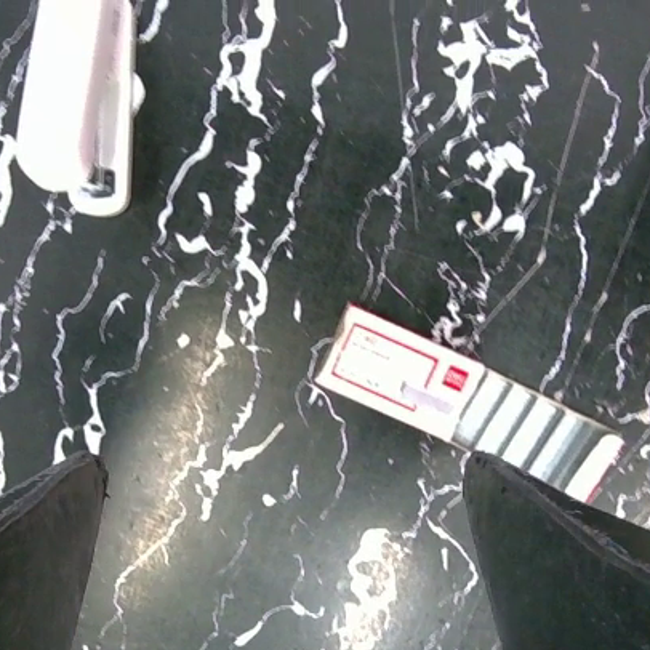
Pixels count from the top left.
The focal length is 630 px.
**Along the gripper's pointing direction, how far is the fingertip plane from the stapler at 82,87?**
7.2 inches

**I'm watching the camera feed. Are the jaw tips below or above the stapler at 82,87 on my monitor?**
below

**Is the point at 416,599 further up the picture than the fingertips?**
no

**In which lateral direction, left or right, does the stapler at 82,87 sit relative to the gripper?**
left

